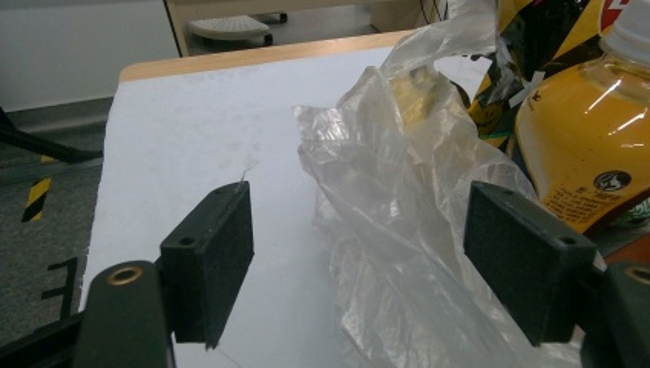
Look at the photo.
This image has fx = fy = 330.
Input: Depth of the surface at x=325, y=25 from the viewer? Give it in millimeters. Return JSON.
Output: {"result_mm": 2023}
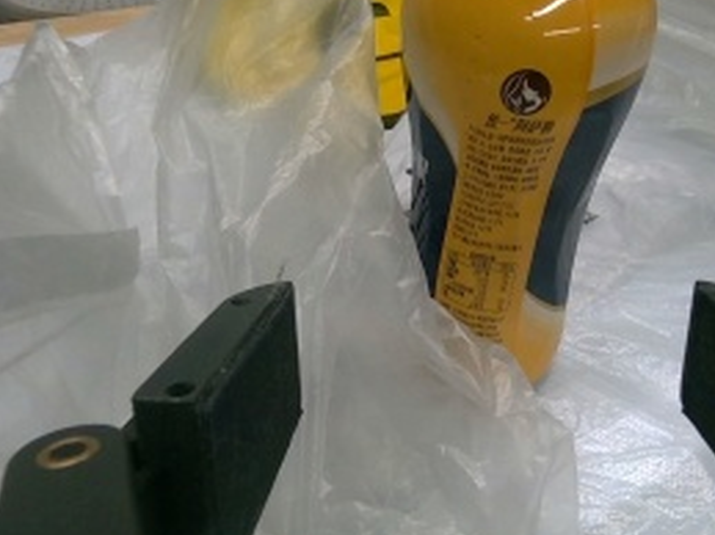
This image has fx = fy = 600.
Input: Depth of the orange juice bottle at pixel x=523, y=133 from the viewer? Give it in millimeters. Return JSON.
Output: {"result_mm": 127}
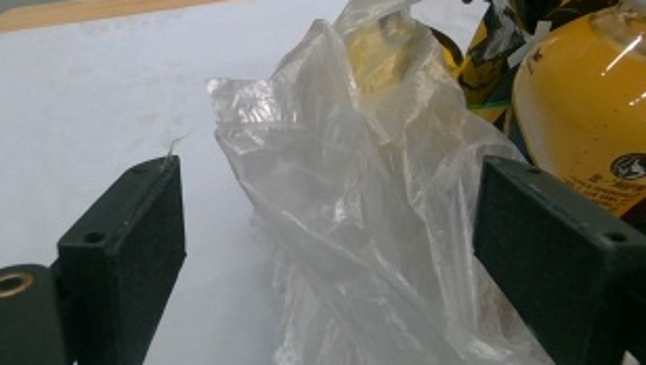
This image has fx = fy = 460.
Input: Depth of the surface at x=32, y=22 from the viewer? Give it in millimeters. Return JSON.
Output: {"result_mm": 394}
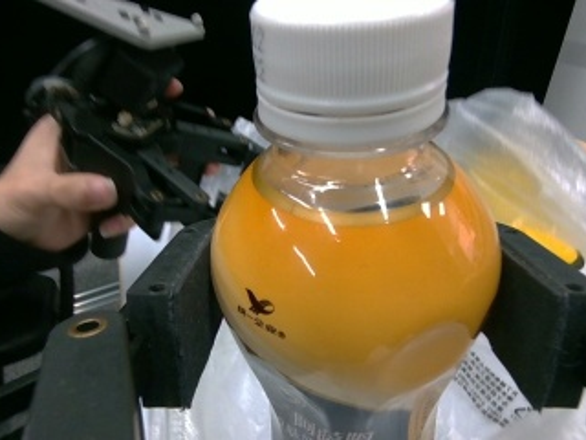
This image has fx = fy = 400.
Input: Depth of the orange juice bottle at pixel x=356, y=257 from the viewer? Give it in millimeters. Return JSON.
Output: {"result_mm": 63}
